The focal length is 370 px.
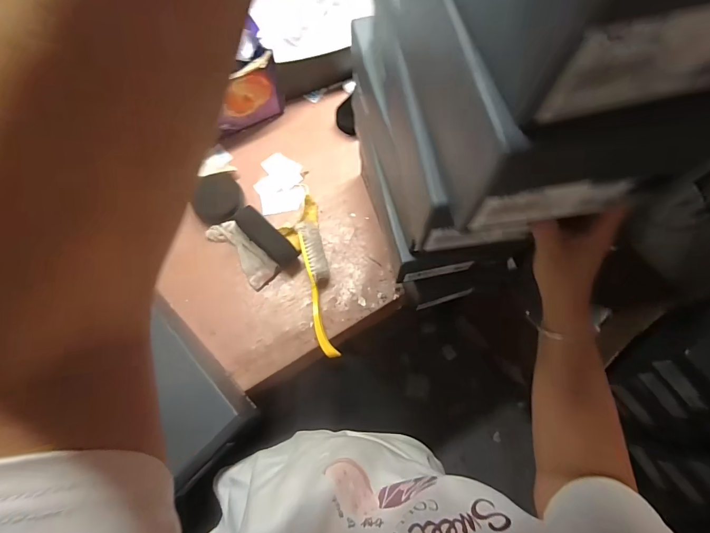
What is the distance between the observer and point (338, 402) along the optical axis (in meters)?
0.74

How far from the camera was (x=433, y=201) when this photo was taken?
286mm

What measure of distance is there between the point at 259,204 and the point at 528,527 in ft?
2.01

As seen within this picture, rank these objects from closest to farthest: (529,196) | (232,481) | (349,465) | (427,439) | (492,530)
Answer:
(529,196) < (492,530) < (349,465) < (232,481) < (427,439)

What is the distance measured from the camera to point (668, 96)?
0.18 meters

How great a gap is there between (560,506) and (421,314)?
37.61 inches

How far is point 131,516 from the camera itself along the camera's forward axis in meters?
0.12

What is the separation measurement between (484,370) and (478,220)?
1.10 m

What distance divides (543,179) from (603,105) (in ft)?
0.15

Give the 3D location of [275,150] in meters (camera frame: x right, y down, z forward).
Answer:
(-0.159, -0.233, 0.743)

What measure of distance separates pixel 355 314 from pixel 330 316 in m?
0.04

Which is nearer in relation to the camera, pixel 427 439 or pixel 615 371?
pixel 615 371

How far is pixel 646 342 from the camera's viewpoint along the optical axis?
798mm

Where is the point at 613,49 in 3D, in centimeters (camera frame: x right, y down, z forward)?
(10.3, -8.6, 14.8)

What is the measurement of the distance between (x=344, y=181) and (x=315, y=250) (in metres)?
0.17

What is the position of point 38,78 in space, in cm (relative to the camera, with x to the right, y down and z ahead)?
(-7.8, -4.6, 9.2)

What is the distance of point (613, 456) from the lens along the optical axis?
37.3 cm

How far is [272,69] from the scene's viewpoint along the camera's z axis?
0.68m

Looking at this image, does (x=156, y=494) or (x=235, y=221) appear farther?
(x=235, y=221)

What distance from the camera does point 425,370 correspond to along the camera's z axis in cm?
126.4

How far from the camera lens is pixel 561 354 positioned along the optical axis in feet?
1.24

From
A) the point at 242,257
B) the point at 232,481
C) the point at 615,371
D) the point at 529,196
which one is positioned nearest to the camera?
the point at 529,196
